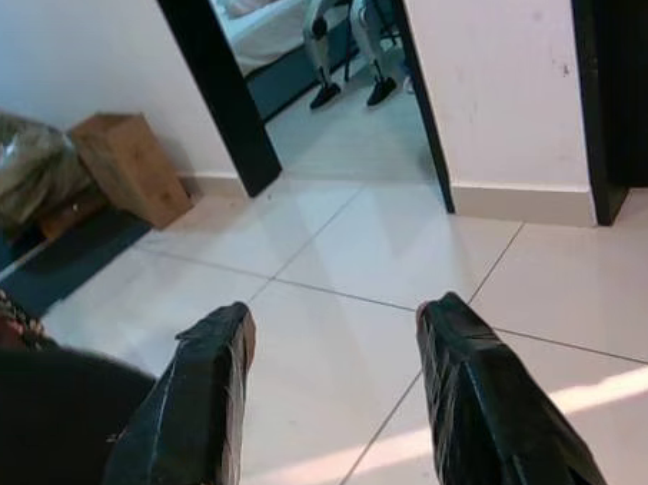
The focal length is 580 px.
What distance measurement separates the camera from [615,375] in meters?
0.993

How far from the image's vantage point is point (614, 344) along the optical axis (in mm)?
1042

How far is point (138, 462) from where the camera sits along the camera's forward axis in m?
0.064

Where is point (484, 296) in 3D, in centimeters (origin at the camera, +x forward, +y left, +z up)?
(123.5, -33.1, -11.4)

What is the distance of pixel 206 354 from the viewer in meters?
0.080

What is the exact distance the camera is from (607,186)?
1.233 m

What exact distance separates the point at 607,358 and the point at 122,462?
109.7 centimetres

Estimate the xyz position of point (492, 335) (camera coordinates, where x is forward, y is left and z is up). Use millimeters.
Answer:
(94, -27, -15)

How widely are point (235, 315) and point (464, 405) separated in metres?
0.037

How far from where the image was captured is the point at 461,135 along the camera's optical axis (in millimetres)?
1356

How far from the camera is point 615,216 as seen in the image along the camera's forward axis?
129.3 cm

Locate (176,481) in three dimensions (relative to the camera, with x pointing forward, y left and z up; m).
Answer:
(0.061, 0.016, -0.026)

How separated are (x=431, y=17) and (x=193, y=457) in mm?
1277

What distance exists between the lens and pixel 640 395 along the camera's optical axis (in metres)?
0.954

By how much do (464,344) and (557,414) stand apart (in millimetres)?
15

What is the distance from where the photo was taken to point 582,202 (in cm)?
127.9
